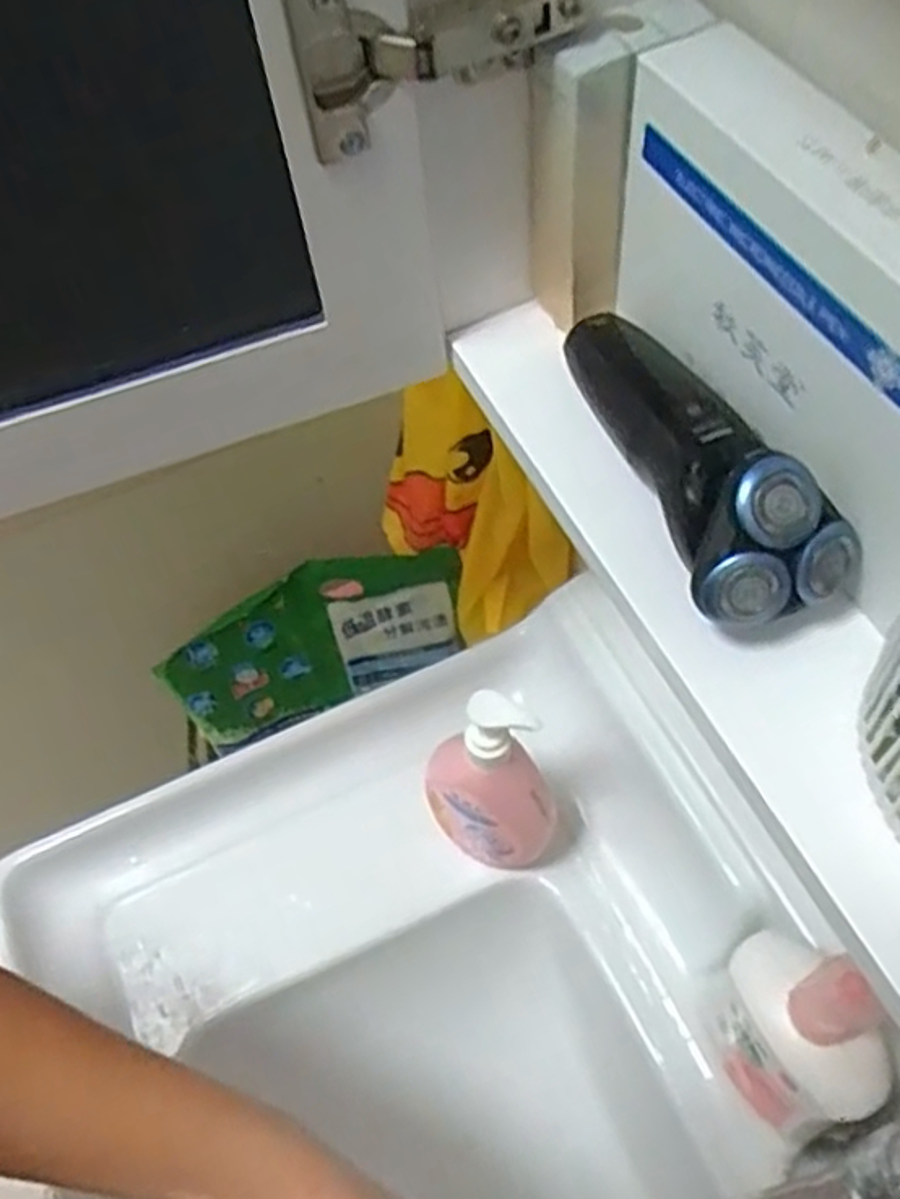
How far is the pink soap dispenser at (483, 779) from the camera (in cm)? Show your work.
Endpoints: (492, 689), (492, 867)
True size ~ 11.2 cm
Apparent size = 867 - 689 = 178 px
Focal length ~ 960 px
Distance from the camera = focal length * true size / apparent size = 960 * 11.2 / 178 = 60.4 cm
